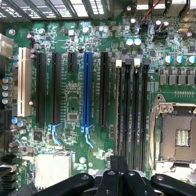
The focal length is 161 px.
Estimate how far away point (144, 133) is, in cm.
19.6
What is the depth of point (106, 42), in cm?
20.1
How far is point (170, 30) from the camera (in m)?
0.192
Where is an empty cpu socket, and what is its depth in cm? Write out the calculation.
Position in the image: (184, 136)
Opposite edges: (182, 161), (184, 114)
Size in the image = sqrt((184 - 182)^2 + (161 - 114)^2) = 47 px
Physical size ≈ 5.7 cm
Distance from the camera = focal length * physical size / size in the image = 161 * 5.7 / 47 = 19.5 cm
